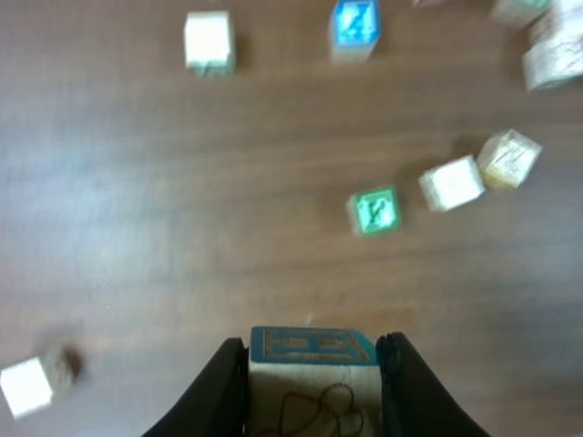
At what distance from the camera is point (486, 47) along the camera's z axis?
315 millimetres

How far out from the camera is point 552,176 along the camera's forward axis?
1.038 ft

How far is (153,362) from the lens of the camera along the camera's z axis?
1.056 ft

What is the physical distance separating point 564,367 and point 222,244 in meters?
0.306

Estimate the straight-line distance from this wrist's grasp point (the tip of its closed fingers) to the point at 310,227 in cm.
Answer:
22.6

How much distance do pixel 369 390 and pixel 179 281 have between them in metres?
0.264

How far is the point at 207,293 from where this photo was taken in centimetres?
32.0

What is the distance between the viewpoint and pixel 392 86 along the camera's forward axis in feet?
1.039

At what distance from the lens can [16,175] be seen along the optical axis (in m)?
0.321

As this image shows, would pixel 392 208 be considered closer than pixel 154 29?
Yes

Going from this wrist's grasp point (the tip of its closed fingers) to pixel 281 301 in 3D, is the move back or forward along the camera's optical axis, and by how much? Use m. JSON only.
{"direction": "forward", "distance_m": 0.225}

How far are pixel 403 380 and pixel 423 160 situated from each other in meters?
0.273

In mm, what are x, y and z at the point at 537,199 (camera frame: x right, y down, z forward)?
(207, -16, 317)

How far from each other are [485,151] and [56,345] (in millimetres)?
371

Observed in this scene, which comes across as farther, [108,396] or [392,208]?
[108,396]

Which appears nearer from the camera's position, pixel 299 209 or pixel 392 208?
pixel 392 208

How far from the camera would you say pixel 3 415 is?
324 millimetres

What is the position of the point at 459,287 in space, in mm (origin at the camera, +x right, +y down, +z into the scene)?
(140, 57, 318)

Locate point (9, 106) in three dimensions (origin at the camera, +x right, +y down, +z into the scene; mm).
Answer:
(-220, -88, 321)

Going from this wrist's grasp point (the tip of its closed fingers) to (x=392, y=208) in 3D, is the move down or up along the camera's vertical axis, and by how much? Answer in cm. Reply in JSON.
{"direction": "up", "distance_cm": 4.2}

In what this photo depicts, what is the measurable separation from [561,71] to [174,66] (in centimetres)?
30.1

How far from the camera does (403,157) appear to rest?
1.041 ft

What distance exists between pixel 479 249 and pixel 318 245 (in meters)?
0.134

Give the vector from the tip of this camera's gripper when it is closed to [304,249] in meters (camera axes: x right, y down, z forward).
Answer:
(0.005, -0.009, 0.224)

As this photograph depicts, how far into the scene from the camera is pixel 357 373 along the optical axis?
7.9cm
